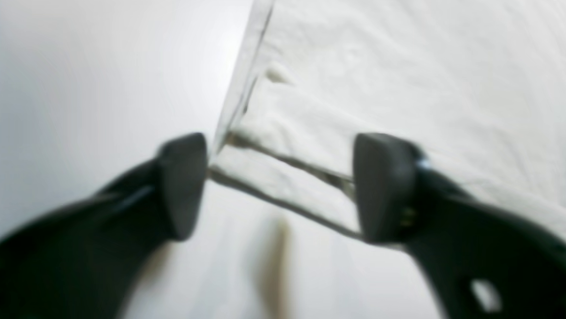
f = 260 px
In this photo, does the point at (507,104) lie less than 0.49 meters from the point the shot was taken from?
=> Yes
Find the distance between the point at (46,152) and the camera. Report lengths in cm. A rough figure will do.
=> That's 15 centimeters.
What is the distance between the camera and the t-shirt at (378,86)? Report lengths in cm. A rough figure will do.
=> 21 centimeters or so.
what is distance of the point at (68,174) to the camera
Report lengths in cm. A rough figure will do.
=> I'd say 15 centimeters.
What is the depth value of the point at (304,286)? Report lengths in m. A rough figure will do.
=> About 0.18 meters.
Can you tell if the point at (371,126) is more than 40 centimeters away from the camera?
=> No
